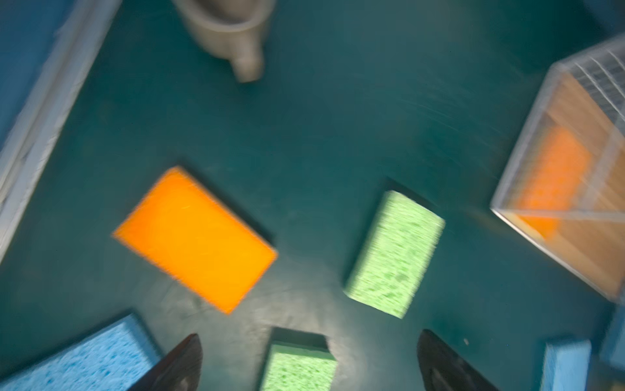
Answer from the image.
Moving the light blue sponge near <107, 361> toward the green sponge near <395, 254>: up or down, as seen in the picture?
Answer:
up
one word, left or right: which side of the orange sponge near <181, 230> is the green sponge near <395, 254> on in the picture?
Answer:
right
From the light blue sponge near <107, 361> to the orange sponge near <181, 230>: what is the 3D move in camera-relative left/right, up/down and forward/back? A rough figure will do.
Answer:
6 cm to the right / 10 cm up / 1 cm forward
